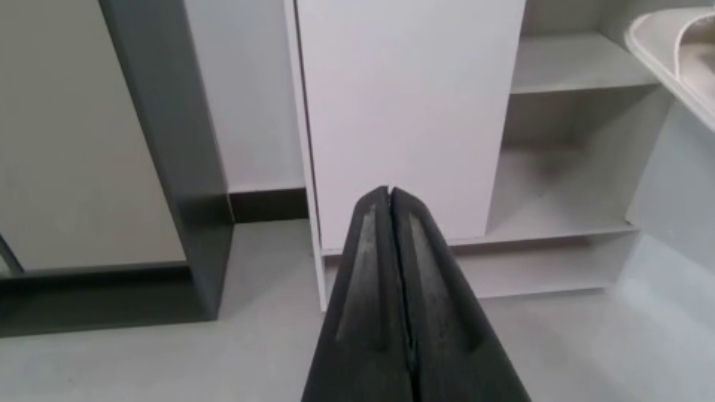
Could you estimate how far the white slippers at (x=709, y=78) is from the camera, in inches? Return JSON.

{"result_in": 14.0}

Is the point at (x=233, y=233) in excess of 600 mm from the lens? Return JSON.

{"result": true}

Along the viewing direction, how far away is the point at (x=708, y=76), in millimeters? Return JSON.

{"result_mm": 358}

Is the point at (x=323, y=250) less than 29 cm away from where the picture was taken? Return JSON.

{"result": false}

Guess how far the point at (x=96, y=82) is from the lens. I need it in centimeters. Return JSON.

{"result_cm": 49.7}

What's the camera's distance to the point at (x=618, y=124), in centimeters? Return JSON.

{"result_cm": 69.5}

